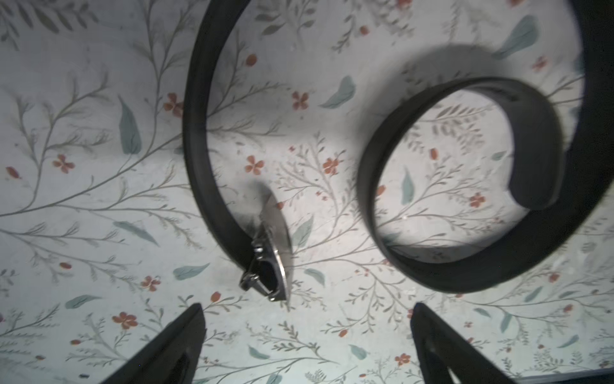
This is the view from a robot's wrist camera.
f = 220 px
After turning this image a quarter turn counterclockwise, is the metal buckle at <269, 253> below or above the tightly coiled black belt at <548, 188>?
a: below b: above
a: below
To check whether a tray fits between them, you run a ruler from the metal buckle at <269, 253> toward the tightly coiled black belt at <548, 188>. Which way in the picture does it point, left or right?
a: right b: left
a: right
